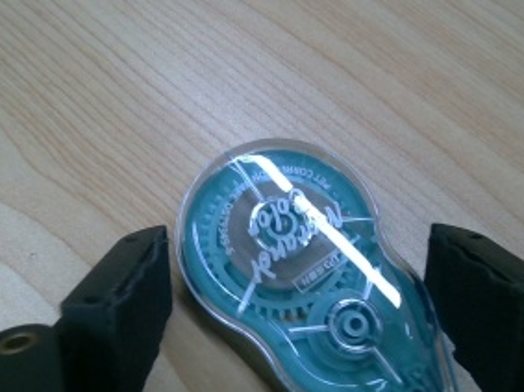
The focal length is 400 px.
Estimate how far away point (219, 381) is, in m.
0.100
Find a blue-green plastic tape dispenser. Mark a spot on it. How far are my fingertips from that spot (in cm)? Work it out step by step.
Where the fingertips would meet: at (294, 245), depth ≈ 11.2 cm
Blue-green plastic tape dispenser: at (297, 272), depth ≈ 9.6 cm
Ahead = object depth − fingertip depth = 9.6 − 11.2 = -1.6 cm
Right of the fingertips ≈ 0.0 cm
Down from the fingertips ≈ 0.6 cm
Straight-line distance = √(ahead² + right² + down²) = √((-1.6)² + 0.0² + 0.6²) = 1.7 cm
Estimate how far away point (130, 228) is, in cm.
11.3
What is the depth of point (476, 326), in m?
0.073
